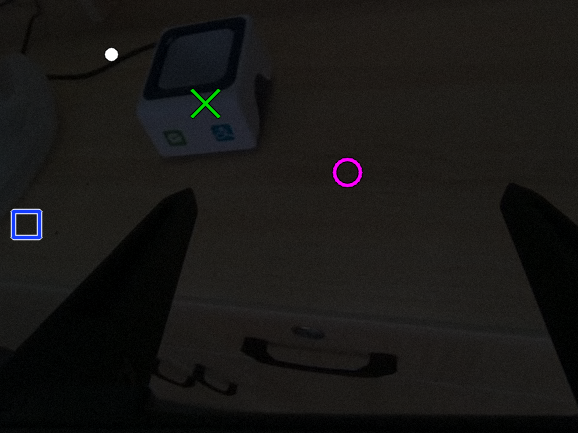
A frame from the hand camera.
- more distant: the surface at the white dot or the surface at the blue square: The surface at the white dot.
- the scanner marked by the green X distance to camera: 32.9 centimetres.
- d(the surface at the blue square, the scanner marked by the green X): 20.1 centimetres.
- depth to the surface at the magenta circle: 33.4 centimetres.
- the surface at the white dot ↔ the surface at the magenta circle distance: 39.4 centimetres.
